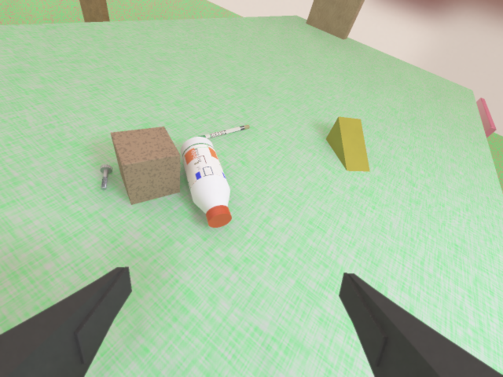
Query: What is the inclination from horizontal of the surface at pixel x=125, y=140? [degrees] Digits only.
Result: 0
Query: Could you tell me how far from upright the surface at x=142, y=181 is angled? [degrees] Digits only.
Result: 0
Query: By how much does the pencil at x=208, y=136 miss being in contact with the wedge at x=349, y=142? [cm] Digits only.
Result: 18.2
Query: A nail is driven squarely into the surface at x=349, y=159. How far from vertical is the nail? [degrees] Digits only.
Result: 30
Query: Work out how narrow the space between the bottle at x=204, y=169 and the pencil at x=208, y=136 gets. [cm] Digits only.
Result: 5.1
